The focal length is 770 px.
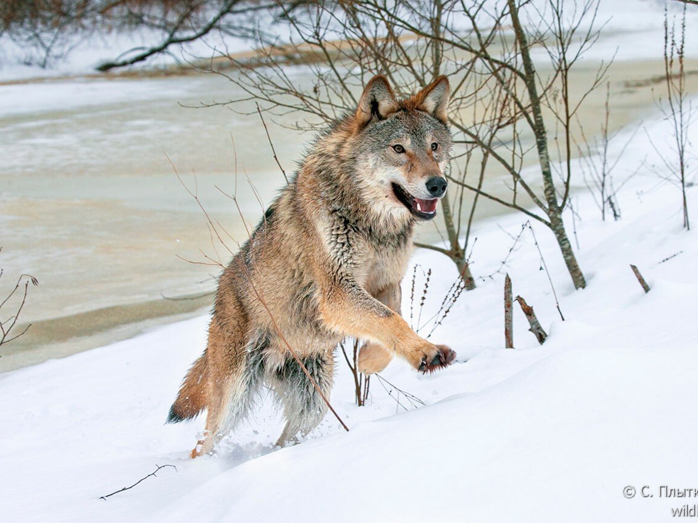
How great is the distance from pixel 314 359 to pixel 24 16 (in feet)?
69.3

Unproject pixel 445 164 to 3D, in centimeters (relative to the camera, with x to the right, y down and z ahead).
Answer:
(53, -53, 422)

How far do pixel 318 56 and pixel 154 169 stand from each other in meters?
4.88

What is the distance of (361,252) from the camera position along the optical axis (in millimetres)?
4156

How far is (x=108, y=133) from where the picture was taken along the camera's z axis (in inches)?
536

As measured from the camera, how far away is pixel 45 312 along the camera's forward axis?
732 centimetres

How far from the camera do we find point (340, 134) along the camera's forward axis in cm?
434

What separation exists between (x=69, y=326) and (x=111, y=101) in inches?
415

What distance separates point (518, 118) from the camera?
580 cm

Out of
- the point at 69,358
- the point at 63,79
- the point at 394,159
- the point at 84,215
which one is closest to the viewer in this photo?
the point at 394,159

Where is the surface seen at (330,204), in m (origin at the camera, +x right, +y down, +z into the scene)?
(-0.10, -0.31, 4.19)

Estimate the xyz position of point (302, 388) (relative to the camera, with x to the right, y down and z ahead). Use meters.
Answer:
(-0.28, 0.77, 4.66)

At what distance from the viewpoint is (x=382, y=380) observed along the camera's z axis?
18.3 feet

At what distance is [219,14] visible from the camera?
63.4ft

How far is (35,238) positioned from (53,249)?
425mm

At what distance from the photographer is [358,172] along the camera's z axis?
4.15m

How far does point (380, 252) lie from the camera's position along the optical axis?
423 cm

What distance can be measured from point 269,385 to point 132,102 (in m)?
13.1

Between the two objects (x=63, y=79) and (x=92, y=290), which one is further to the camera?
(x=63, y=79)

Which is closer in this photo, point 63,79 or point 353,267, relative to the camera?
point 353,267

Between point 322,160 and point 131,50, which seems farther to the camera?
point 131,50

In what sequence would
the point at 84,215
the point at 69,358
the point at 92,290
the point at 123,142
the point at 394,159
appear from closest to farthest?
1. the point at 394,159
2. the point at 69,358
3. the point at 92,290
4. the point at 84,215
5. the point at 123,142

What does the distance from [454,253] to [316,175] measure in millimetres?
2619
